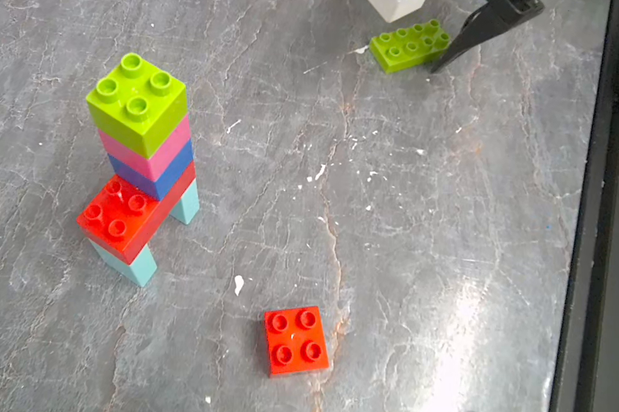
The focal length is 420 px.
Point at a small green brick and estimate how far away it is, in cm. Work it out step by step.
Location: (139, 99)
Edge pixels: (102, 79), (174, 128)
Size in the image = √((174 - 102)² + (128 - 79)²) = 87 px
Actual size ≈ 3.7 cm
Distance = focal length × actual size / size in the image = 420 × 3.7 / 87 = 17.9 cm
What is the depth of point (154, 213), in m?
0.227
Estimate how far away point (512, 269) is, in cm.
27.9
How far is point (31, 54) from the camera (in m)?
0.349
